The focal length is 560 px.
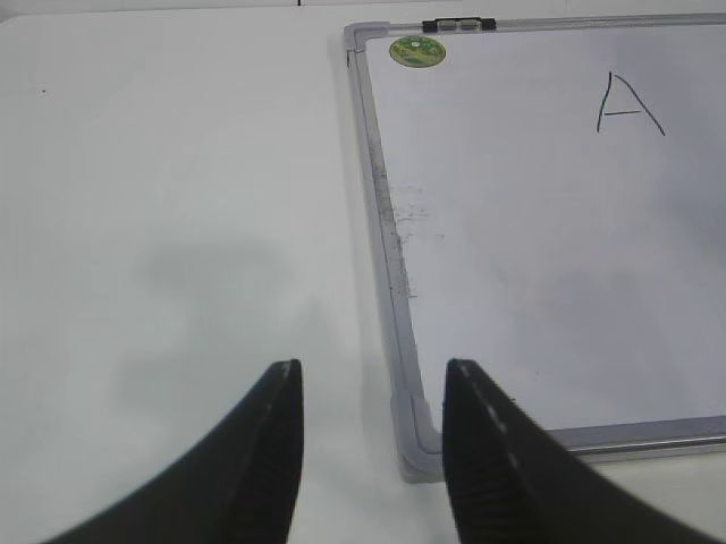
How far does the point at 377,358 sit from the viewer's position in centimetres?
34.6

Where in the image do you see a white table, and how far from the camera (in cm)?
(169,227), 41.1 cm

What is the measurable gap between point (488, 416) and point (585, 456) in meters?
0.251

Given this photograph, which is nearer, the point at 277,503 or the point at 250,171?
the point at 277,503

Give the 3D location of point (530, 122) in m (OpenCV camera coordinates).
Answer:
(0.141, -0.111, 0.475)

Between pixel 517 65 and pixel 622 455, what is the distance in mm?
361

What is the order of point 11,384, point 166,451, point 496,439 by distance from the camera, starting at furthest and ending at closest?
point 11,384, point 166,451, point 496,439

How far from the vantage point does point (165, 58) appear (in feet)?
1.777

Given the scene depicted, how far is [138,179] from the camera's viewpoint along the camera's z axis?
0.441 meters

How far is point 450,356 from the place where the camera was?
0.338m

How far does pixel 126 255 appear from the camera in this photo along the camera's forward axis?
0.395 metres

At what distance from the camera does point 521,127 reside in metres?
0.470

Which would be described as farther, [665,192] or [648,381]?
[665,192]

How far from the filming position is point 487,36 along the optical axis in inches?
21.76

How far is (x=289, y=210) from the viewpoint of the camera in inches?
16.65

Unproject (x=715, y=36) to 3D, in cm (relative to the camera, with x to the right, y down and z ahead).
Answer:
(35.0, -21.6, 55.9)

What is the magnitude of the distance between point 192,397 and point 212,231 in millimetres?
128

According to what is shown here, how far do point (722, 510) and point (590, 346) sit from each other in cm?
10.5
